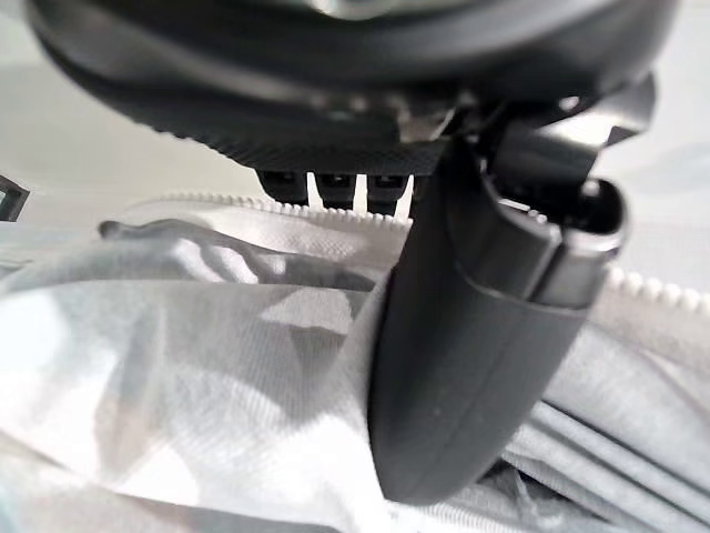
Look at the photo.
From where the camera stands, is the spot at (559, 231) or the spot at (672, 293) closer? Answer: The spot at (559, 231).
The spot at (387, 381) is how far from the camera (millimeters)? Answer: 72 mm.
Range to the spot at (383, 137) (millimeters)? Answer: 62 mm.
